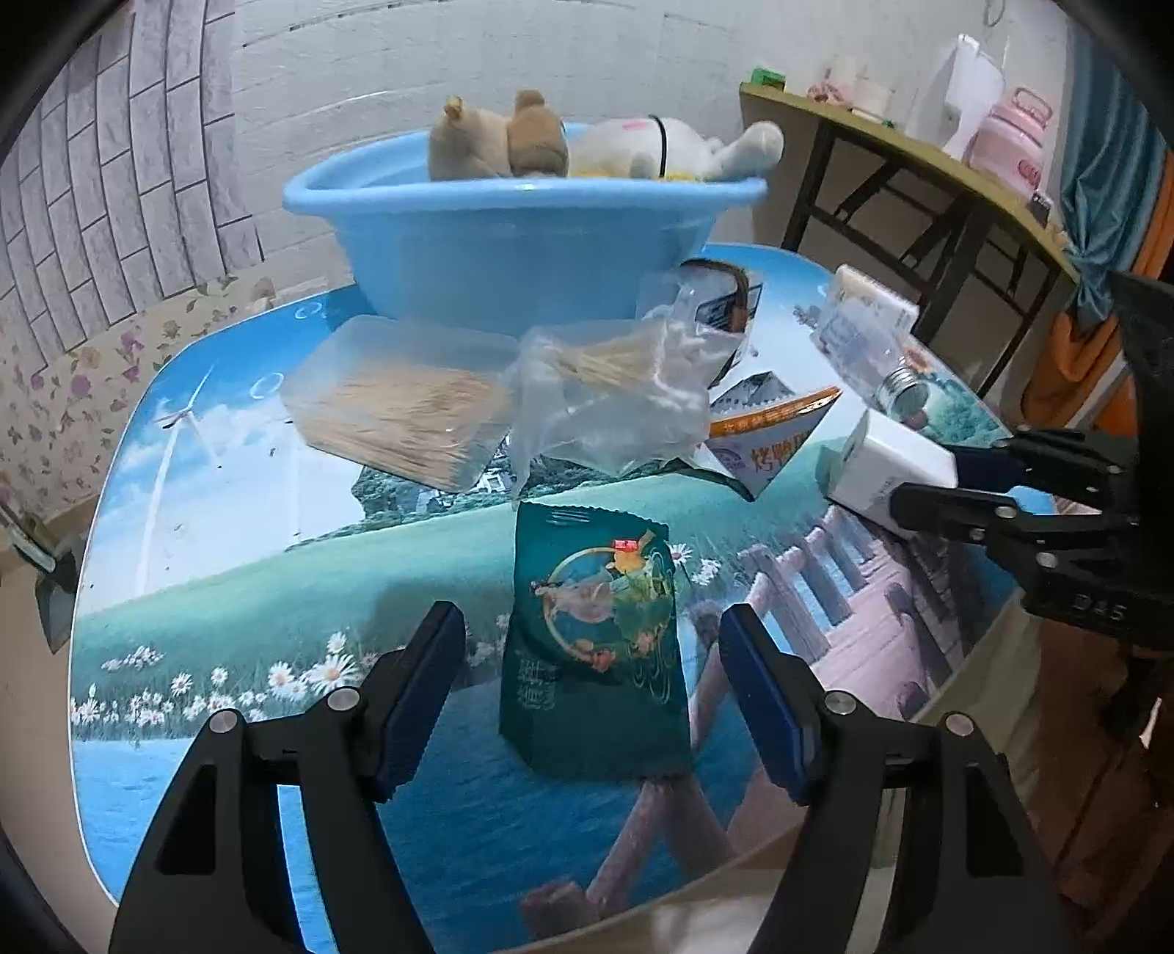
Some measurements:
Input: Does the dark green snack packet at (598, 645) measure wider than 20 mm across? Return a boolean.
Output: true
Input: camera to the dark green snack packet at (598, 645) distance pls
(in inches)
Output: 4.7 in
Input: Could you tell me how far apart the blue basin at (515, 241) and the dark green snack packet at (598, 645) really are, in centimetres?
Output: 13.3 cm
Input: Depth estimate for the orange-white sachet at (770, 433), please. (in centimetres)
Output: 14.9 cm
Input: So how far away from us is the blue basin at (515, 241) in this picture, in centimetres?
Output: 13.8 cm
